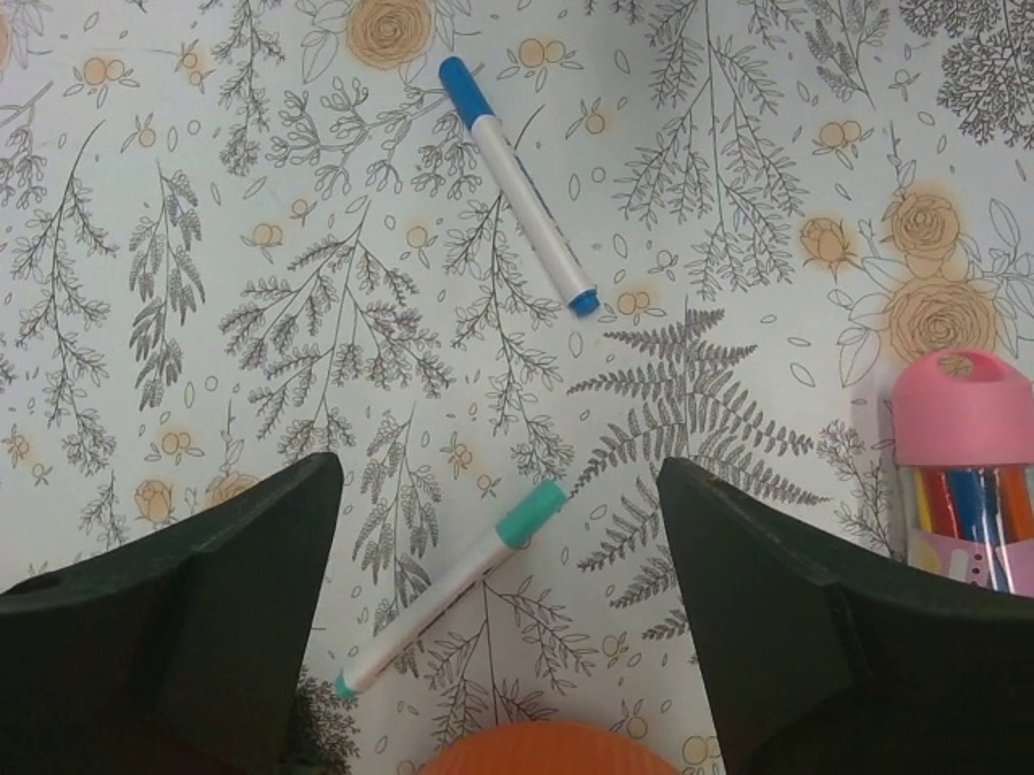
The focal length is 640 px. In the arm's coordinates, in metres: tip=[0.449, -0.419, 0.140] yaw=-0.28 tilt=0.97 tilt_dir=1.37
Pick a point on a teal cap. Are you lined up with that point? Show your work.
Teal cap: pixel (533, 512)
Where the gripper would land if it went straight down: (531, 460)
Error right in the image ≈ 0.002 m
Error up in the image ≈ -0.020 m
Image right, in the arm's axes = (cos(yaw), sin(yaw)) = (cos(-0.28), sin(-0.28)) = (0.961, -0.276)
Image up, in the arm's axes = (-sin(yaw), cos(yaw)) = (0.276, 0.961)
Move = error right * image right + error up * image up = 0.002 * (0.961, -0.276) + (-0.020) * (0.276, 0.961) = (-0.004, -0.020) m
Goal = tip + move = (0.449, -0.419) + (-0.004, -0.020) = (0.445, -0.439) m
Distance to move = sqrt((-0.004)^2 + (-0.020)^2) = 0.02040 m
Lined up (within 0.02 m)? 0.02040 >= 0.02, so no
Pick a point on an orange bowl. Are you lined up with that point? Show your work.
Orange bowl: pixel (533, 746)
Where the gripper would land if it went straight down: (531, 460)
Error right in the image ≈ 0.004 m
Error up in the image ≈ -0.098 m
Image right, in the arm's axes = (cos(yaw), sin(yaw)) = (cos(-0.28), sin(-0.28)) = (0.961, -0.276)
Image up, in the arm's axes = (-sin(yaw), cos(yaw)) = (0.276, 0.961)
Move = error right * image right + error up * image up = 0.004 * (0.961, -0.276) + (-0.098) * (0.276, 0.961) = (-0.023, -0.095) m
Goal = tip + move = (0.449, -0.419) + (-0.023, -0.095) = (0.426, -0.514) m
Distance to move = sqrt((-0.023)^2 + (-0.095)^2) = 0.098 m
Lined up (within 0.02 m)? 0.098 >= 0.02, so no
